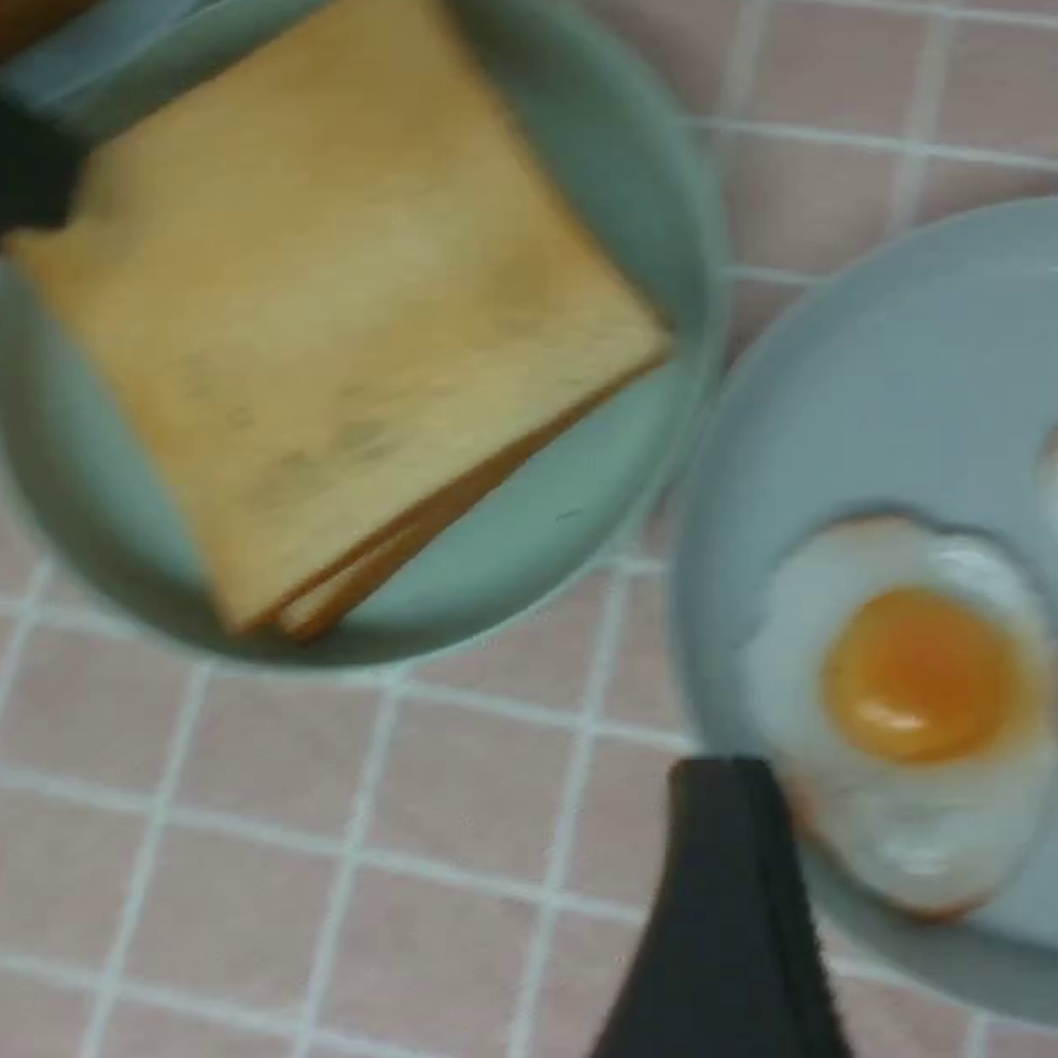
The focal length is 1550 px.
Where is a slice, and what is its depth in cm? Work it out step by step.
Location: (328, 280)
Edges: (131, 422), (532, 152)
Apparent size = sqrt((532 - 131)^2 + (422 - 152)^2) = 483 px
Actual size: about 11.1 cm
Depth = focal length * actual size / apparent size = 1550 * 11.1 / 483 = 35.6 cm
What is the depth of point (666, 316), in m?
0.379
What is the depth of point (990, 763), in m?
0.343
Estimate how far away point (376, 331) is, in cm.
35.5
